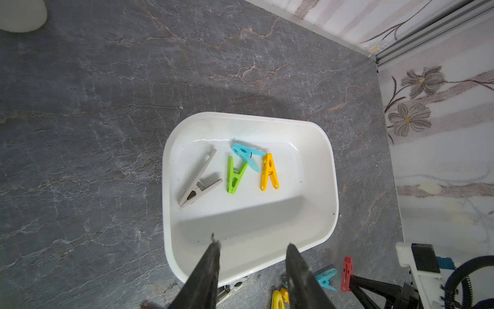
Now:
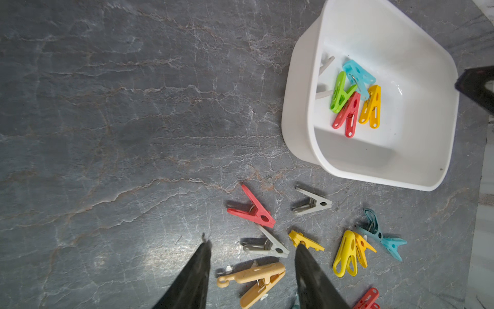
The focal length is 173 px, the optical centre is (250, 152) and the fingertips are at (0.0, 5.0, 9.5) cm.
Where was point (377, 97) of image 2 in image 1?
[270, 163]
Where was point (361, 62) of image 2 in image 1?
[248, 139]
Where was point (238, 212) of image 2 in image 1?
out of view
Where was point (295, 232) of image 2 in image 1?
out of view
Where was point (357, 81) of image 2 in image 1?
[246, 159]
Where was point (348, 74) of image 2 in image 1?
[238, 154]
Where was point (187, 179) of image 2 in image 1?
out of view
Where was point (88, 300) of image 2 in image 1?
out of view
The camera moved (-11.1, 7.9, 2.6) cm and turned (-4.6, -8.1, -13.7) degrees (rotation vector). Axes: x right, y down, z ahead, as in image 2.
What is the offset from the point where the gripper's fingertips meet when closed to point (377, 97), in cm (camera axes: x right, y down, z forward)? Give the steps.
In image 1: (270, 163)
Lens distortion: small
With the camera's turn undone = (270, 163) rotated by (4.6, 8.1, 13.7) degrees = (293, 157)
Parallax in x = 293 - 377 = -84 px
Pixels from centre = 293 - 250 = 43 px
Depth = (focal length × move right - pixels from centre × move ahead) / parallax = (173 × (-11.1) - 43 × 2.6) / (-84) = (-1920.3 - 111.8) / (-84) = -2032.1 / (-84) = 24.2 cm
Right of the camera ≈ 17.8 cm
Down from the camera ≈ -7.3 cm
Offset = (right, down, depth) - fingertips = (17.8, -7.3, 24.2) - (0.0, 5.0, 9.5) = (17.8, -12.3, 14.7) cm
Between the fingers? no
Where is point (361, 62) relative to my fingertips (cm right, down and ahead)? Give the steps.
In image 1: (248, 139)
Lens distortion: small
With the camera's turn undone = (248, 139) rotated by (4.6, 8.1, 13.7) degrees = (277, 128)
Parallax in x = 277 - 361 = -84 px
Pixels from centre = 277 - 250 = 27 px
Depth = (focal length × move right - pixels from centre × move ahead) / parallax = (173 × (-11.1) - 27 × 2.6) / (-84) = (-1920.3 - 70.2) / (-84) = -1990.5 / (-84) = 23.7 cm
Right of the camera ≈ 15.2 cm
Down from the camera ≈ -11.6 cm
Offset = (right, down, depth) - fingertips = (15.2, -11.6, 23.7) - (0.0, 5.0, 9.5) = (15.2, -16.6, 14.2) cm
Between the fingers? no
